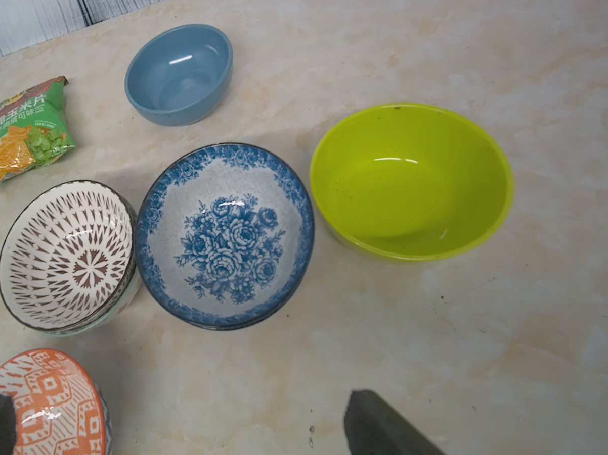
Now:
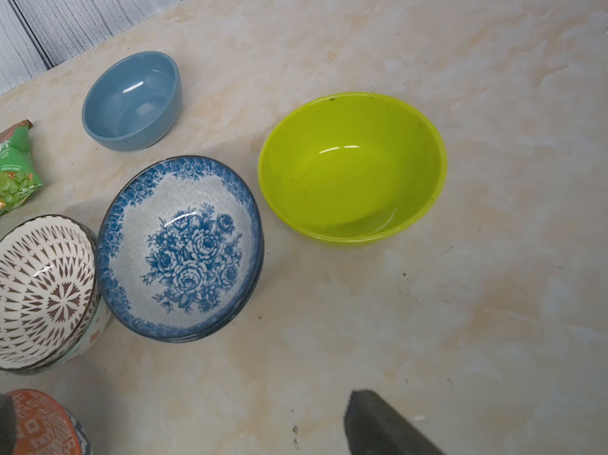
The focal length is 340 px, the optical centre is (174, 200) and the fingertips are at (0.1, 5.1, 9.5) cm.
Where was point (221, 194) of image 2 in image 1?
[269, 188]
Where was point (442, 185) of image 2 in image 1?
[504, 218]
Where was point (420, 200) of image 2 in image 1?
[478, 229]
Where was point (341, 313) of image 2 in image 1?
[372, 325]
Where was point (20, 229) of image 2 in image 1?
[56, 190]
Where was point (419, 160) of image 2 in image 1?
[479, 187]
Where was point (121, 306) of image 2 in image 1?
[157, 285]
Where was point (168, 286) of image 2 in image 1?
[200, 271]
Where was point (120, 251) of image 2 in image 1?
[158, 228]
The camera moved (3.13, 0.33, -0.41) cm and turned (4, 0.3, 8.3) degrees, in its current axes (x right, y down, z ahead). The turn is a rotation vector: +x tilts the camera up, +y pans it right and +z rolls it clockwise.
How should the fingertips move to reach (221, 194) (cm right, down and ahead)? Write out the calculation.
Match in image 1: (269, 188)
Lens distortion: small
With the camera's turn undone = (269, 188) rotated by (-4, -0.3, -8.3) degrees = (266, 198)
Shift in x = 266 - 221 = 45 px
Pixels from centre = 266 - 174 = 92 px
Depth = (focal length × move right - pixels from centre × move ahead) / shift = (340 × 3.13 - 92 × (-0.41)) / 45 = (1064.2 - (-37.72)) / 45 = 1101.92 / 45 = 24.5 cm
Right of the camera = (x - centre x) × depth / focal length = (221 - 174) × 24.5 / 340 = 3.4 cm
Down from the camera = (y - centre y) × depth / focal length = (194 - 200) × 24.5 / 340 = -0.4 cm
From the fingertips = (right, down, depth) - fingertips = (3.4, -0.4, 24.5) - (0.1, 5.1, 9.5) = (3.3, -5.5, 15.0) cm
Between the fingers? no
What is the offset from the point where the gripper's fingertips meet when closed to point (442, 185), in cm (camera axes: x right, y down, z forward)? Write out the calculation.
Match in image 1: (504, 218)
Lens distortion: small
With the camera's turn undone = (504, 218) rotated by (-4, -0.3, -8.3) degrees = (502, 194)
Shift in x = 502 - 442 = 60 px
Pixels from centre = 502 - 174 = 328 px
Depth = (focal length × move right - pixels from centre × move ahead) / shift = (340 × 3.13 - 328 × (-0.41)) / 60 = (1064.2 - (-134.48)) / 60 = 1198.68 / 60 = 20.0 cm
Right of the camera = (x - centre x) × depth / focal length = (442 - 174) × 20.0 / 340 = 15.8 cm
Down from the camera = (y - centre y) × depth / focal length = (185 - 200) × 20.0 / 340 = -0.9 cm
From the fingertips = (right, down, depth) - fingertips = (15.8, -0.9, 20.0) - (0.1, 5.1, 9.5) = (15.7, -6.0, 10.5) cm
Between the fingers? no
